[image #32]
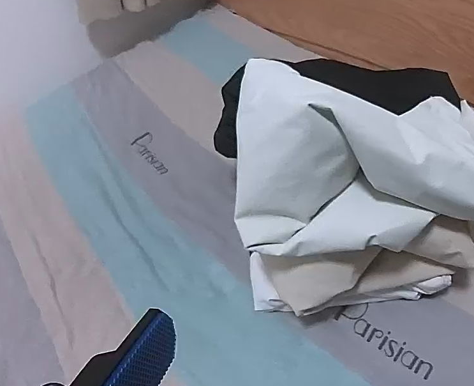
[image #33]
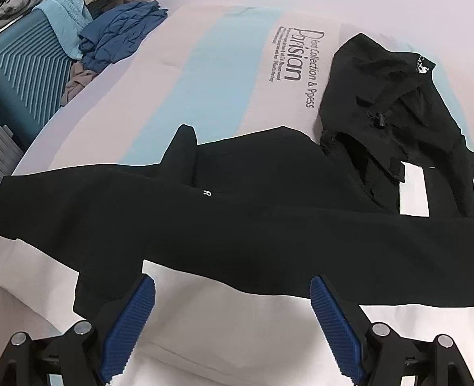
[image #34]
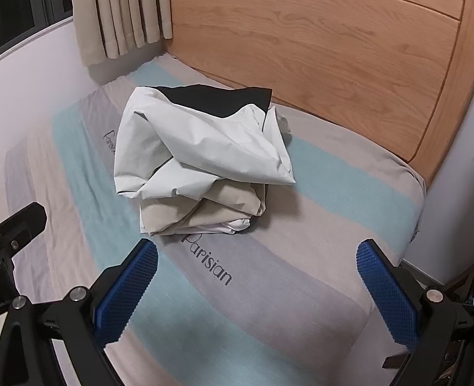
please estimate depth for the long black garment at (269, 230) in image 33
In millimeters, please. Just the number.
221

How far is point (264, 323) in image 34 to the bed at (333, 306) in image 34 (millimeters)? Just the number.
114

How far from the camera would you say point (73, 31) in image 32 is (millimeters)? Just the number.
967

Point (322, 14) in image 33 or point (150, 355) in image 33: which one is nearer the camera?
point (150, 355) in image 33

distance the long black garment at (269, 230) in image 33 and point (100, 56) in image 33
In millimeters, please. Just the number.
565

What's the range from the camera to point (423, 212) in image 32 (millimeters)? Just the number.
322

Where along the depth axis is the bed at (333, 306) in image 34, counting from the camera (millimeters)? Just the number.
354

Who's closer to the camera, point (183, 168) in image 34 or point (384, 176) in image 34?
point (183, 168) in image 34

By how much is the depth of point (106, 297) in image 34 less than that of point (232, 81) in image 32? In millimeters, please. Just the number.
400

